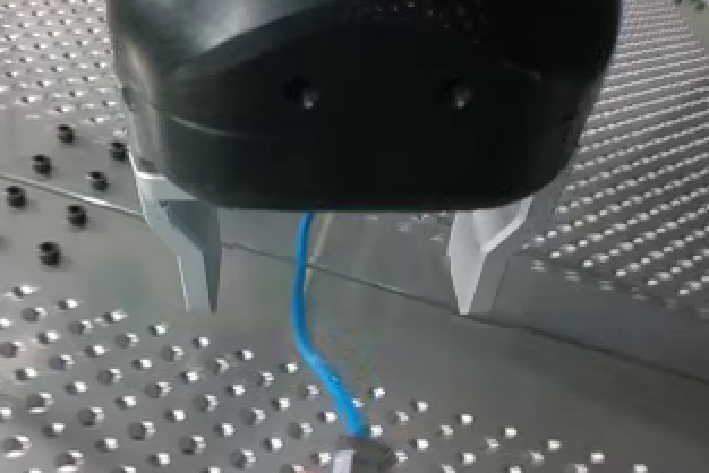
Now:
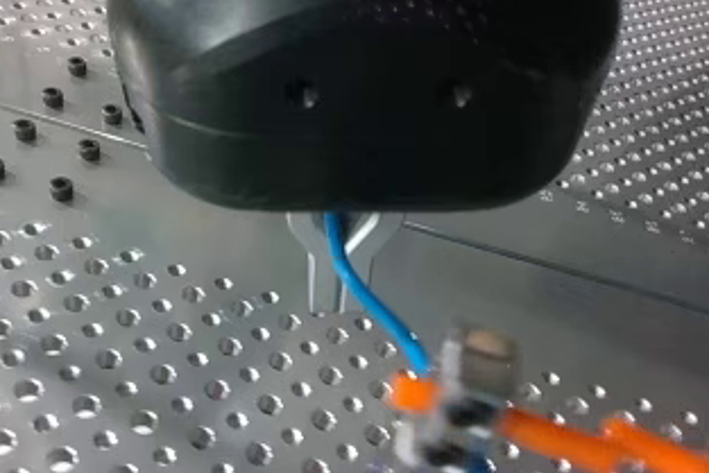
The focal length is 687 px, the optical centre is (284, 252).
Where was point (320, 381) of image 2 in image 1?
[290, 435]
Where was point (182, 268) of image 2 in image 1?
[161, 328]
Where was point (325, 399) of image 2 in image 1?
[294, 453]
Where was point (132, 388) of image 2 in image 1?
[111, 444]
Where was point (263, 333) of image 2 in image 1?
[237, 390]
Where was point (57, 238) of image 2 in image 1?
[44, 300]
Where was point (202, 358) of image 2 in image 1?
[179, 415]
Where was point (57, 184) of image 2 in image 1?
[45, 248]
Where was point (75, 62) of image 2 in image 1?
[63, 129]
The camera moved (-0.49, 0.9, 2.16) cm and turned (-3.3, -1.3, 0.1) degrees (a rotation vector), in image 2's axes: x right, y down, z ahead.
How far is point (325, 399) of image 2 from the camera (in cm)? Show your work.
In image 1: (294, 453)
Lens distortion: small
With the camera's turn undone = (294, 453) rotated by (3.3, 1.3, -0.1) degrees = (310, 411)
Parallax in x = 310 − 325 = -15 px
Pixels from centre = 310 − 284 = 26 px
Depth = (focal length × move right − pixels from centre × move ahead) / parallax = (687 × (-0.49) − 26 × 2.16) / (-15) = (-336.63 − 56.16) / (-15) = -392.79 / (-15) = 26.2 cm
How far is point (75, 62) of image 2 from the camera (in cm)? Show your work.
In image 1: (63, 129)
Lens distortion: small
With the camera's turn undone = (63, 129) rotated by (3.3, 1.3, -0.1) degrees = (77, 89)
Parallax in y = 89 − 62 = 27 px
Pixels from centre = 89 − 252 = -163 px
Depth = (focal length × move down − pixels from centre × move ahead) / parallax = (687 × 0.9 − (-163) × 2.16) / 27 = (618.3 − (-352.08)) / 27 = 970.38 / 27 = 35.9 cm
